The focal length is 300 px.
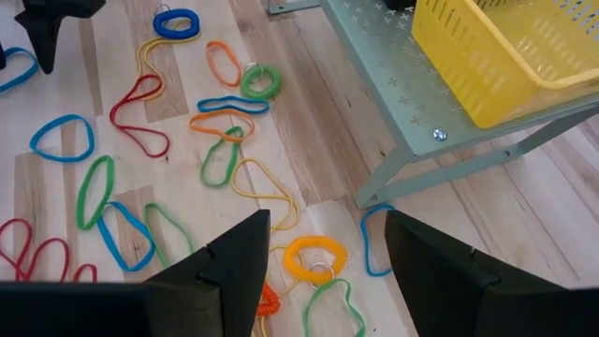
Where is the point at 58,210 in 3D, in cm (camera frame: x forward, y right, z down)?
(28.9, -23.2, 3.8)

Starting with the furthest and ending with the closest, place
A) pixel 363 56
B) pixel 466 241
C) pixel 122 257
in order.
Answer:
pixel 466 241 > pixel 122 257 > pixel 363 56

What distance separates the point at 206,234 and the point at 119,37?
0.29 metres

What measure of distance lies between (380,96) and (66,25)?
42.3 centimetres

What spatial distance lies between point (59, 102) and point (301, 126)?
0.899 feet

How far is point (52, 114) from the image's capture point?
1.089 ft

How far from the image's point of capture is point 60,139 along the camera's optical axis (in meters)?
0.32

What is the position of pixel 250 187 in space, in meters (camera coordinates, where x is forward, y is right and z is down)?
(0.312, -0.052, 0.018)

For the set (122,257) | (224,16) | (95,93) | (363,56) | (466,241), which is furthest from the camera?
(224,16)

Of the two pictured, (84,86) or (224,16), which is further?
(224,16)

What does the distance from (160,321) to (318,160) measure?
0.968 ft

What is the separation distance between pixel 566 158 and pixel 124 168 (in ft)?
1.62

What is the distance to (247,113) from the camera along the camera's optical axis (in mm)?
348

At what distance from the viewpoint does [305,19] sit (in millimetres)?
421

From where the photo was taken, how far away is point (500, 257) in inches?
11.75

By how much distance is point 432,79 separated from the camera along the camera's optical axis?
20.7cm

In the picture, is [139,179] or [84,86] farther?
[84,86]

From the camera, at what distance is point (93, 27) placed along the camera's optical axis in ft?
1.28

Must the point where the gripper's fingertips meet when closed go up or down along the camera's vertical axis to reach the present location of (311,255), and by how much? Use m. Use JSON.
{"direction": "down", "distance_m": 0.061}

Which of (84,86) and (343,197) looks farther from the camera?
(84,86)

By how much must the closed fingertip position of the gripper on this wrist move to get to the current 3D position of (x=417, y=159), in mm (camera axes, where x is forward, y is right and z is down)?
(80, 63, -25)

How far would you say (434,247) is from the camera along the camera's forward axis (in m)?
0.07

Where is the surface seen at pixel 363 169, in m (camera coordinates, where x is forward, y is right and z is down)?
(0.329, 0.068, -0.001)

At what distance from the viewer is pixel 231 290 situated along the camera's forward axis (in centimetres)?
6.6

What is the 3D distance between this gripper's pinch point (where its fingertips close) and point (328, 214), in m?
0.20

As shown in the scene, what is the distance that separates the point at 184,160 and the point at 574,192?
1.401 feet

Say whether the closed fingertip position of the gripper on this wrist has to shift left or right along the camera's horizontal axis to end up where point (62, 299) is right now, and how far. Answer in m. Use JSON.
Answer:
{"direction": "left", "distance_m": 0.038}
